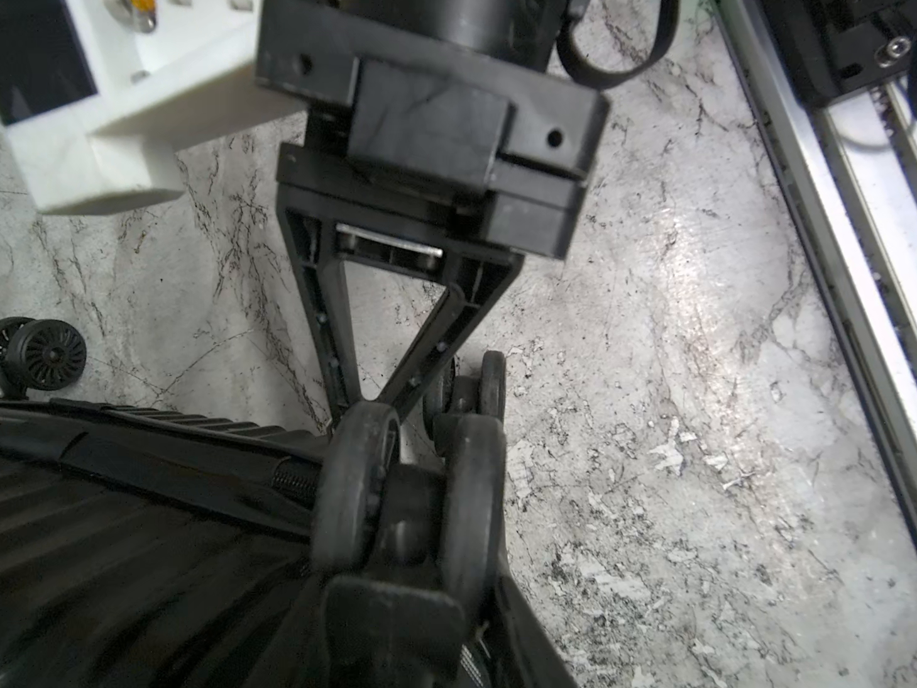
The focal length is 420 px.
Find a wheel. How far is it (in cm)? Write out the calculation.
Pixel: (361, 456)
Edge pixels: (319, 478), (379, 497)
Size in pixels = √((379 - 319)² + (497 - 478)²) = 63 px
True size ≈ 1.3 cm
Depth = focal length · true size / size in pixels = 420 · 1.3 / 63 = 8.7 cm
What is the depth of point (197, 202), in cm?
30.7
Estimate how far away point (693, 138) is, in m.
0.243
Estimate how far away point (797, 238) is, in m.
0.231
